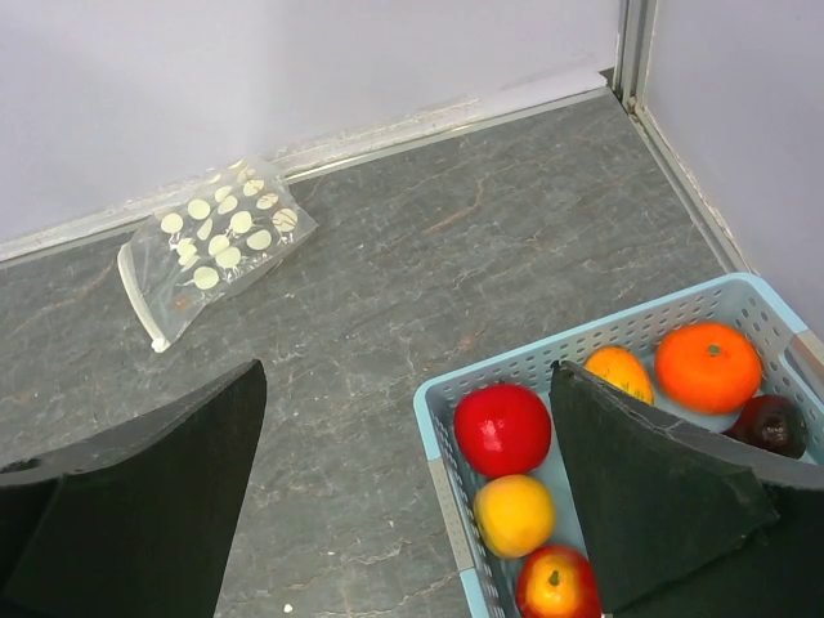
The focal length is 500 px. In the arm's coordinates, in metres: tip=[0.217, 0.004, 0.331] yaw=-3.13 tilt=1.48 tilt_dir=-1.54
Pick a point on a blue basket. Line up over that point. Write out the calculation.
Blue basket: pixel (739, 301)
Spot straight below the gripper: (504, 530)
Gap right in the picture ≈ 0.212 m
Gap up in the picture ≈ 0.165 m
Picture right, in the arm's axes = (cos(yaw), sin(yaw)) = (cos(-3.13), sin(-3.13)) = (-1.000, -0.012)
Picture up, in the arm's axes = (-sin(yaw), cos(yaw)) = (0.012, -1.000)
Move = gap right × picture right + gap up × picture up = 0.212 × (-1.000, -0.012) + 0.165 × (0.012, -1.000) = (-0.210, -0.168) m
Goal = tip + move = (0.217, 0.004) + (-0.210, -0.168) = (0.007, -0.164) m
Distance to move = √((-0.210)² + (-0.168)²) = 0.269 m
Lined up before the move (within 0.02 m)? 0.269 ≥ 0.02, so no
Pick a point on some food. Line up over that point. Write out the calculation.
Food: pixel (502, 421)
Spot straight below the gripper: (504, 530)
Gap right in the picture ≈ 0.009 m
Gap up in the picture ≈ 0.077 m
Picture right, in the arm's axes = (cos(yaw), sin(yaw)) = (cos(-3.13), sin(-3.13)) = (-1.000, -0.012)
Picture up, in the arm's axes = (-sin(yaw), cos(yaw)) = (0.012, -1.000)
Move = gap right × picture right + gap up × picture up = 0.009 × (-1.000, -0.012) + 0.077 × (0.012, -1.000) = (-0.008, -0.077) m
Goal = tip + move = (0.217, 0.004) + (-0.008, -0.077) = (0.209, -0.073) m
Distance to move = √((-0.008)² + (-0.077)²) = 0.077 m
Lined up before the move (within 0.02 m)? 0.077 ≥ 0.02, so no
